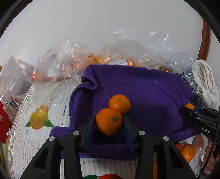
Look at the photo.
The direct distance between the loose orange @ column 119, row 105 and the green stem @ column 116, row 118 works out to 36 mm.
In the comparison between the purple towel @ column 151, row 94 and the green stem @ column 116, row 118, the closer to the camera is the green stem.
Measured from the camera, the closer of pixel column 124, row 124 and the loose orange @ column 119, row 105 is pixel column 124, row 124.
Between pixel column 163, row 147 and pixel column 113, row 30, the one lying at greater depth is pixel column 113, row 30.
